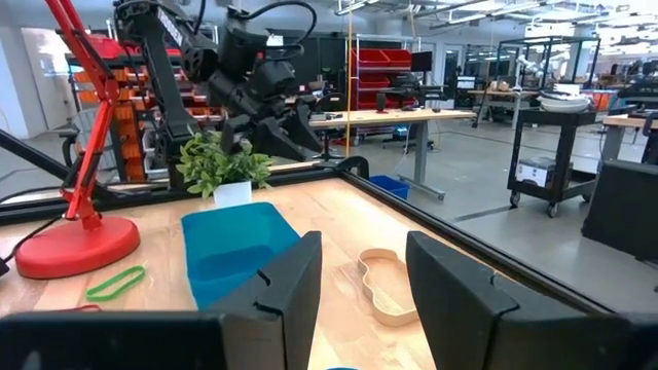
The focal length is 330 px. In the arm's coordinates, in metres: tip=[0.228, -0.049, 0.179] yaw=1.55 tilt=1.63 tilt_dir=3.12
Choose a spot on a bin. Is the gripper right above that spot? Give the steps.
Bin: pixel (235, 247)
Where the gripper would land: below the picture
Error right in the picture ~ -0.156 m
Error up in the picture ~ 0.349 m
Picture right, in the arm's axes = (cos(yaw), sin(yaw)) = (cos(1.55), sin(1.55)) = (0.021, 1.000)
Picture up, in the arm's axes = (-sin(yaw), cos(yaw)) = (-1.000, 0.021)
Move = error right * picture right + error up * picture up = -0.156 * (0.021, 1.000) + 0.349 * (-1.000, 0.021) = (-0.352, -0.149) m
Target = tip + move = (0.228, -0.049) + (-0.352, -0.149) = (-0.124, -0.198) m
Length of the move = sqrt((-0.352)**2 + (-0.149)**2) = 0.382 m
Lined up (within 0.02 m)? 0.382 >= 0.02, so no
